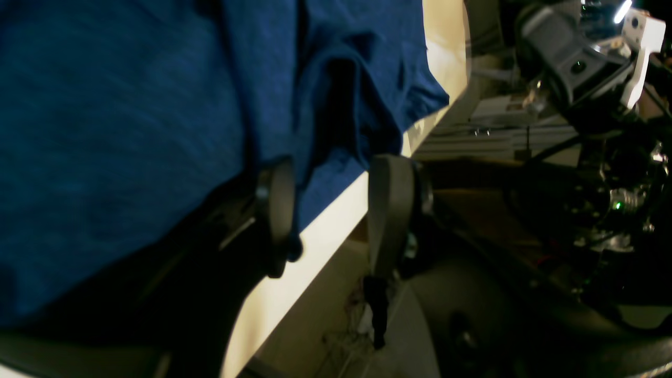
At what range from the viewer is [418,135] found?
0.322 m

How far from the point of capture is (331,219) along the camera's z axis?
20.2 centimetres

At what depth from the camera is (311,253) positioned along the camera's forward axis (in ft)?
0.612

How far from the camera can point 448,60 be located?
39.9 centimetres

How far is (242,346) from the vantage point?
0.485 ft

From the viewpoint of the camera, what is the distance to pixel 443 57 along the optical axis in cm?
37.7

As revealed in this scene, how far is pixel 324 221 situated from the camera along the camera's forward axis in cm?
19.6

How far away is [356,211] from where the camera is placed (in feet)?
0.743
